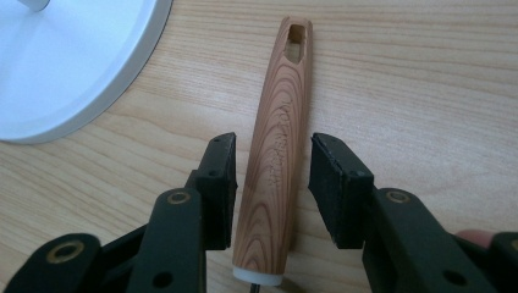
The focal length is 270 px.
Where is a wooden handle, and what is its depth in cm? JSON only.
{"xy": [279, 139], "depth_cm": 11.1}
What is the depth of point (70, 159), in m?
0.171
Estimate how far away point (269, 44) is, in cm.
14.7
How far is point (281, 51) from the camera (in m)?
0.130
